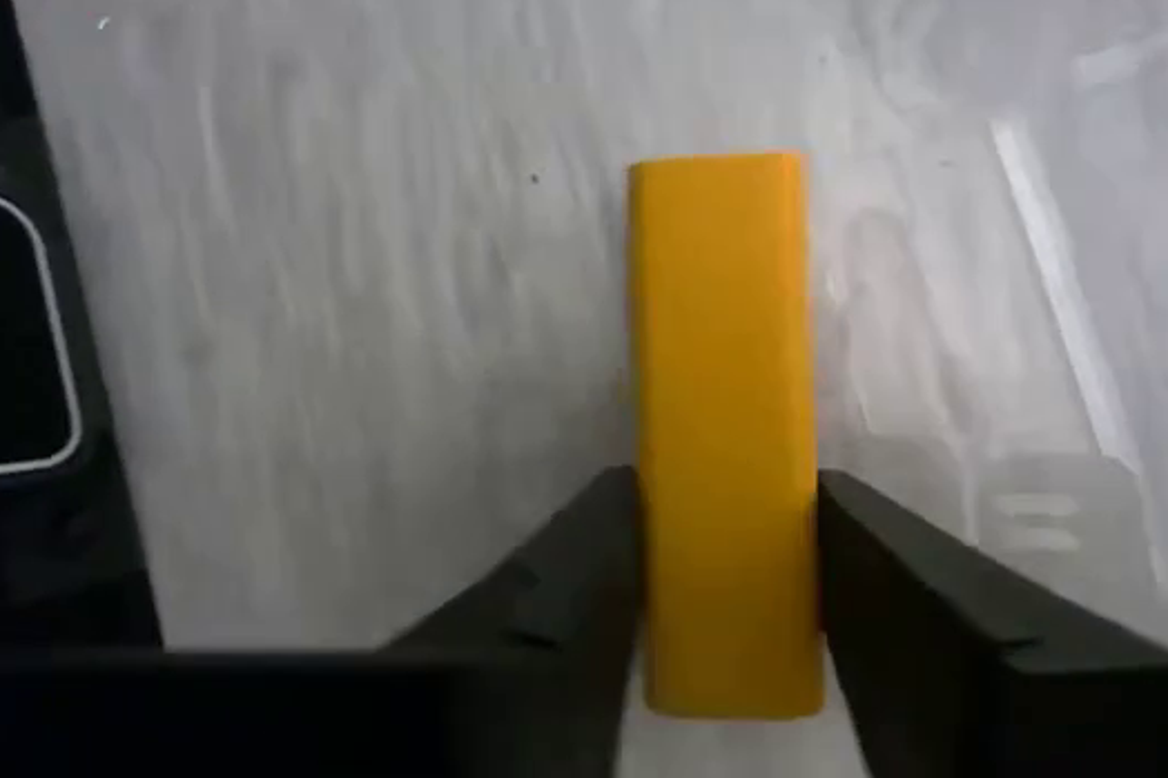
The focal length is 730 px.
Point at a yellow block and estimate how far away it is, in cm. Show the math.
Location: (714, 206)
Opposite edges: (714, 156), (737, 715)
Size in pixels = √((737 - 714)² + (715 - 156)²) = 559 px
Actual size ≈ 7.0 cm
Distance from the camera = focal length × actual size / size in pixels = 730 × 7.0 / 559 = 9.1 cm
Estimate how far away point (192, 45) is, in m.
0.11
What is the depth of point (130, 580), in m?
0.11
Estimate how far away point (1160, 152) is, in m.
0.10
